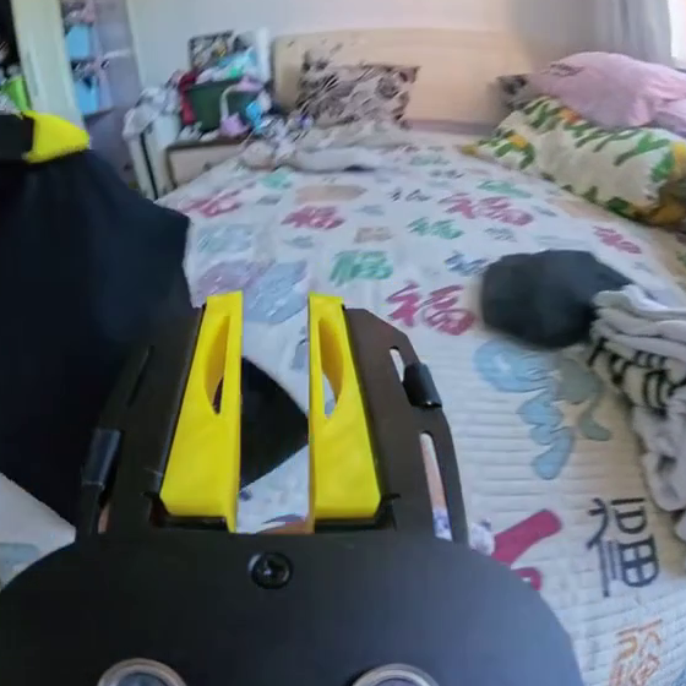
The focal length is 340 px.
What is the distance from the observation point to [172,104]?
1.638 metres

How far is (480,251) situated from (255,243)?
0.430 meters

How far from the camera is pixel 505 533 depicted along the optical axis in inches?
9.94

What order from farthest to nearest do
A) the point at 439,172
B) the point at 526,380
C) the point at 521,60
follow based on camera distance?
the point at 521,60, the point at 439,172, the point at 526,380

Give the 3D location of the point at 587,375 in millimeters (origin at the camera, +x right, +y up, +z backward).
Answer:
(305, -46, -378)

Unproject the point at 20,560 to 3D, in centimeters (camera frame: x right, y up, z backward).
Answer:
(-29.2, -22.6, -19.9)

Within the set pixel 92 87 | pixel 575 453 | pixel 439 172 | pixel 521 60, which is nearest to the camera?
pixel 575 453

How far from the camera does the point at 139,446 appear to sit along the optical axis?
0.212 feet

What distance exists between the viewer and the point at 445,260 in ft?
1.885

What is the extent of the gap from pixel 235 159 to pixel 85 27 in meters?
2.231

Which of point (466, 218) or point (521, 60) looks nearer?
point (466, 218)

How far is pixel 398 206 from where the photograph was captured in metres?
0.786

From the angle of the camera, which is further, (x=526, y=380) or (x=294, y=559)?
(x=526, y=380)

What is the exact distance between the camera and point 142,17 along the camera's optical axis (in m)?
1.539

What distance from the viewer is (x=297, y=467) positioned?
30.2cm

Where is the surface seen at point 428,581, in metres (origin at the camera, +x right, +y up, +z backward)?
(0.015, -0.039, -0.049)

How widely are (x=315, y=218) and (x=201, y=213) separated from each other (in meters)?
0.308

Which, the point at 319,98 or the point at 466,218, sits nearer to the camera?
the point at 466,218

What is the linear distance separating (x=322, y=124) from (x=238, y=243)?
1373mm

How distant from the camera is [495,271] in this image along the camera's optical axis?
48.6cm

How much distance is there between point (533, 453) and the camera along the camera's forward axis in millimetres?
304

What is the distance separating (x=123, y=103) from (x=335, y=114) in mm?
1923

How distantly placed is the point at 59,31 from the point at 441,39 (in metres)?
2.644
